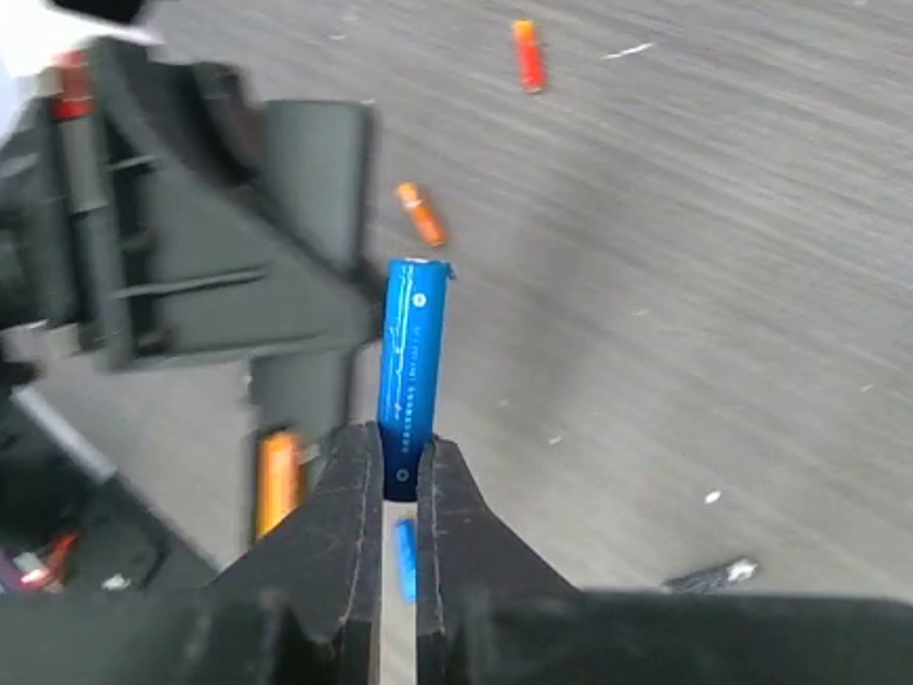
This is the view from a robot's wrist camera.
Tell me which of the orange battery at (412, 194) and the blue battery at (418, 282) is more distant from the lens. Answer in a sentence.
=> As for the orange battery at (412, 194) and the blue battery at (418, 282), the farther away is the orange battery.
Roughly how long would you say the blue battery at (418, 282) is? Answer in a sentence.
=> Tip to tip, the blue battery at (418, 282) measures about 4.1 centimeters.
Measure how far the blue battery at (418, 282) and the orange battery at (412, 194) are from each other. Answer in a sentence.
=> As the crow flies, the blue battery at (418, 282) to the orange battery at (412, 194) is 34.5 centimeters.
